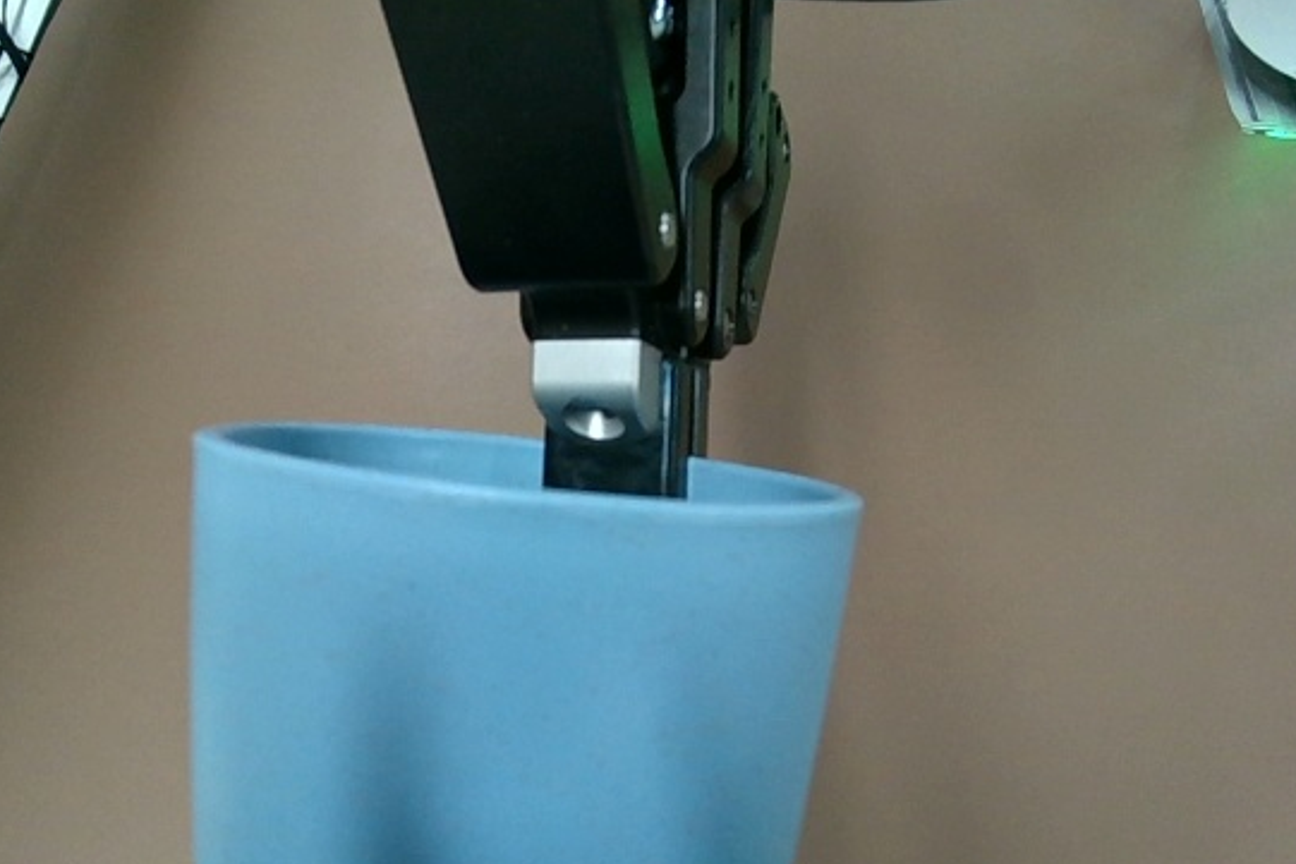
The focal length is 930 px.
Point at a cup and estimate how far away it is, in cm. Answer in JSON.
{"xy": [509, 714], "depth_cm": 8.7}
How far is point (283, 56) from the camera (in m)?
0.712
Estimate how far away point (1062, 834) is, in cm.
47.2
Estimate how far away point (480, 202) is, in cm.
16.0
